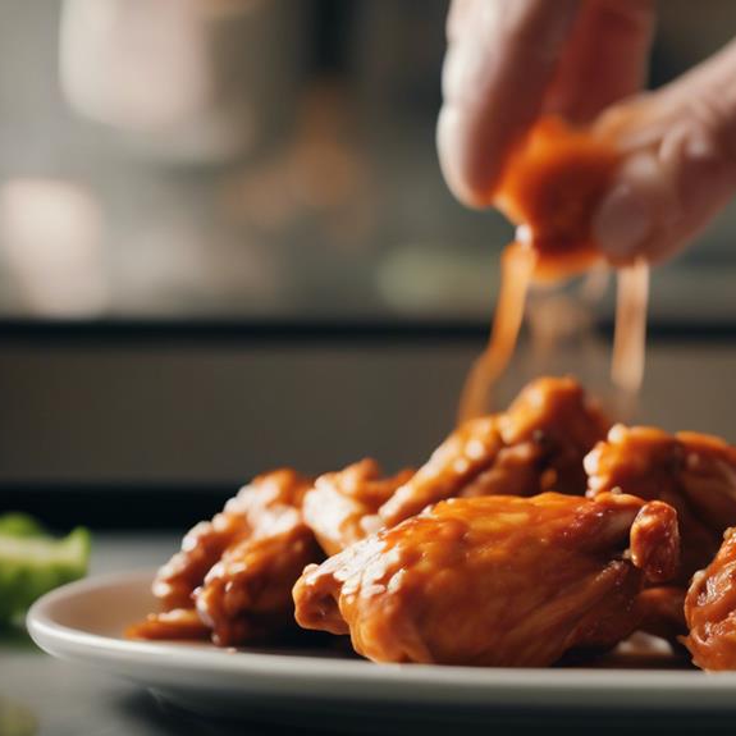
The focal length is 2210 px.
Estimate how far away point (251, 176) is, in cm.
131.6
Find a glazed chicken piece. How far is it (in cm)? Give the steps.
Location: (494, 580)
Edges: (296, 608), (677, 552)
Span in the image = √((677 - 296)² + (608 - 552)²) = 385 px
Real span ≈ 8.4 cm
Depth = focal length × real span / span in the image = 2210 × 8.4 / 385 = 48.2 cm
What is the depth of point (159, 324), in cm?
128.5
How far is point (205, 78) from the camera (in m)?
1.31
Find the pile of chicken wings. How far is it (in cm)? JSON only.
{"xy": [708, 548], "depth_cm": 53.6}
